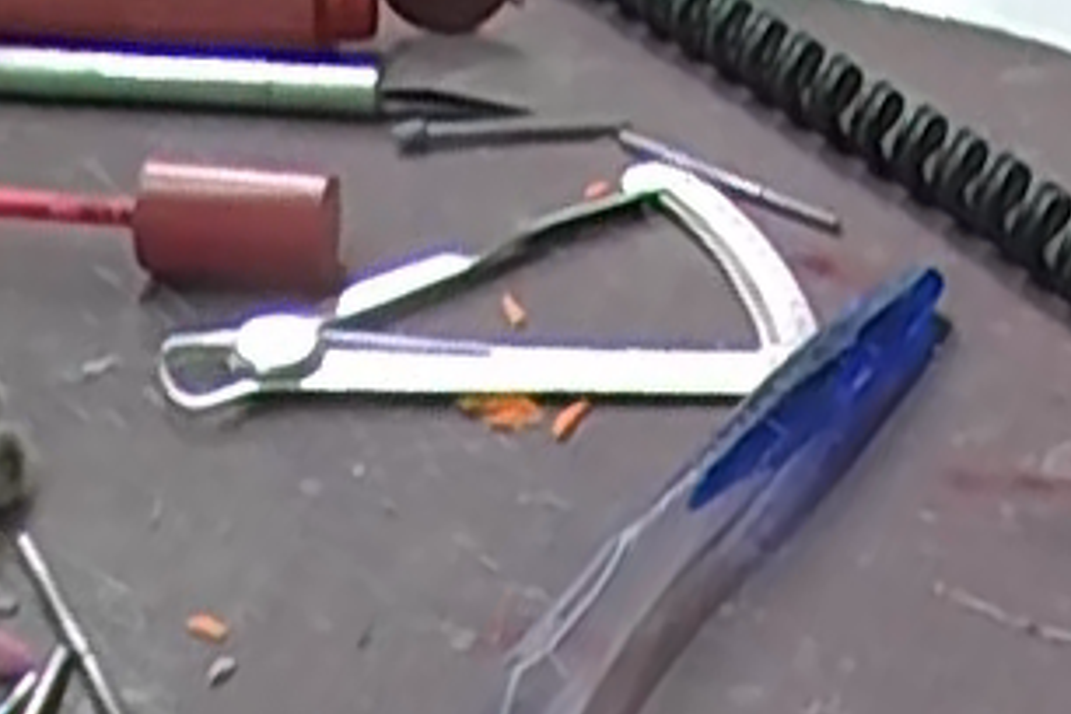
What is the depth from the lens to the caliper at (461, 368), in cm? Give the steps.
Opposite edges: (165, 340), (818, 327)
True size across the view ≈ 10.3 cm
Apparent size = √((818 - 165)² + (340 - 327)²) = 653 px
Focal length ≈ 1970 px
Distance = focal length × true size / apparent size = 1970 × 10.3 / 653 = 31.1 cm
